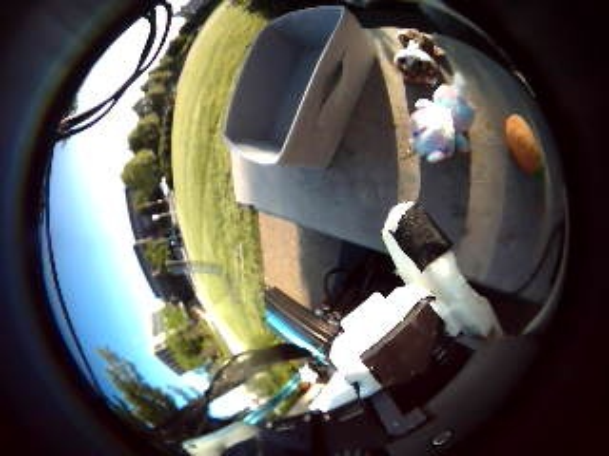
**What's the 3D distance the point at (206, 240) to the point at (311, 103)? Use m. Leave out the unit.**
4.276

**Tell me how far into the scene the point at (191, 268) sits, measured from the camera. Use m. Leave out the unit.**
1.597

**Give me the direct distance from the point at (309, 306) to the point at (191, 268). Use m. Leave out the unit.**
1.621

**Compute the depth of the point at (311, 103) in camera coordinates. Use m. Leave out the unit.**
0.173

**Give me the range from the camera to the point at (372, 154). Use m. Leave out the unit.**
0.268

